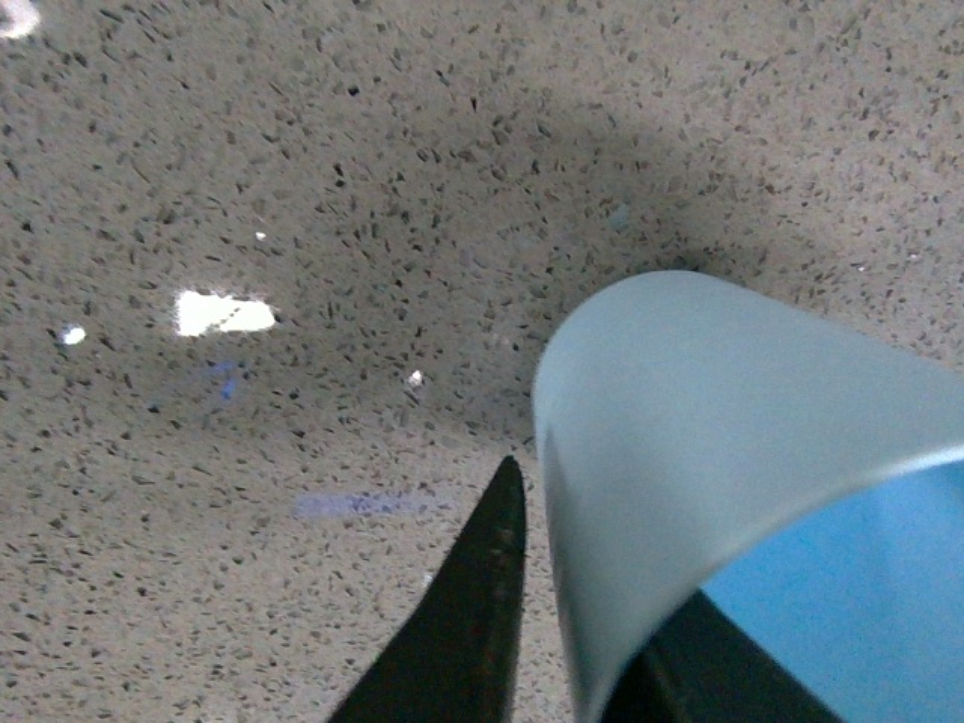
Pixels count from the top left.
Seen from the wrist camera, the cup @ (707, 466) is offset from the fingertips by 0.017m to the right.
